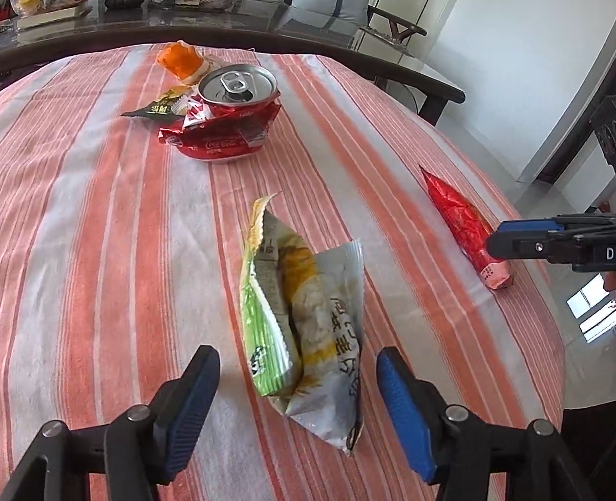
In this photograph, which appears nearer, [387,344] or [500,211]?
[387,344]

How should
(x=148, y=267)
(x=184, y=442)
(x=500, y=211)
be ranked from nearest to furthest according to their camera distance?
(x=184, y=442)
(x=148, y=267)
(x=500, y=211)

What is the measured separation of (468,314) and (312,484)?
0.490 ft

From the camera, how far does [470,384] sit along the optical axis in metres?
0.155

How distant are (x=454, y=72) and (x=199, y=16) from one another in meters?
2.570

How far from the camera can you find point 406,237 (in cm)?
22.1

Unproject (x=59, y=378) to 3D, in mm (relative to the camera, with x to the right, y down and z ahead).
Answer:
(-103, 52, 92)

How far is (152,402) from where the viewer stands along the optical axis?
0.241 feet

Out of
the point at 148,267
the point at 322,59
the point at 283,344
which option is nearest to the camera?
the point at 283,344

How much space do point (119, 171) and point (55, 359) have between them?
0.424 ft

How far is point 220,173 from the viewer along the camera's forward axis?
0.203 meters

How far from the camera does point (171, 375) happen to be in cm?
11.3

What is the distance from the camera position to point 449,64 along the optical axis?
2.250 meters

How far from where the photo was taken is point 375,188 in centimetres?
25.1

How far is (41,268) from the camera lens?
11.8 cm

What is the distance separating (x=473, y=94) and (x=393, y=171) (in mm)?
2592

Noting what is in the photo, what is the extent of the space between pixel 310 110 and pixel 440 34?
2.918 metres

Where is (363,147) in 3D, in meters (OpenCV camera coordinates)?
(0.055, -0.101, 0.296)

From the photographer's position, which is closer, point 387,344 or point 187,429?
point 187,429

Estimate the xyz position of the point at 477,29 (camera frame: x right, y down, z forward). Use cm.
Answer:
(143.8, -187.0, 187.4)

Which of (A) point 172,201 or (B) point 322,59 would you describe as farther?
(B) point 322,59

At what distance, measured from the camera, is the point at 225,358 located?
0.126 meters

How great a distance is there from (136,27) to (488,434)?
0.588 metres
